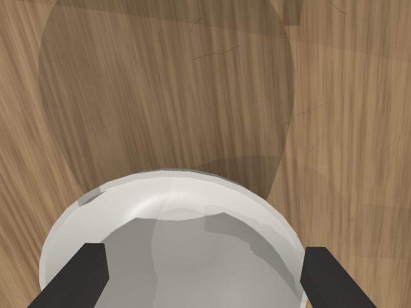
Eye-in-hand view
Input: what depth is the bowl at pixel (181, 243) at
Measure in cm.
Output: 15.1 cm
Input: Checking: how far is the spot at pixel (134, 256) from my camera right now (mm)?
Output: 153 mm
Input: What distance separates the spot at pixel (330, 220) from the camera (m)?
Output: 0.150 m
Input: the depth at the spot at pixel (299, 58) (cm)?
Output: 12.0 cm
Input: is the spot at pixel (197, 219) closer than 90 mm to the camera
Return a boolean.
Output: false
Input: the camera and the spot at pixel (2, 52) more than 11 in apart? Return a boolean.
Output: false
